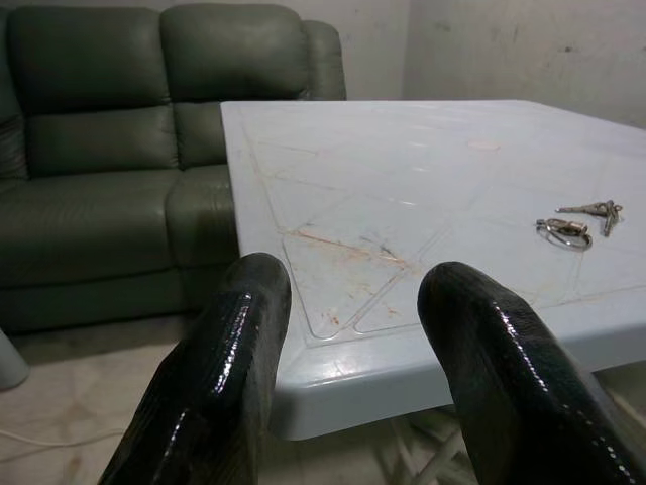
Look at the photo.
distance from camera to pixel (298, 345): 9.5 inches
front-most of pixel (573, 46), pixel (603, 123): Pixel (603, 123)
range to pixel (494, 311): 2.9 inches
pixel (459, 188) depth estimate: 18.4 inches
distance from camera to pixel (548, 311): 10.7 inches
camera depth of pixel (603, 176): 20.3 inches
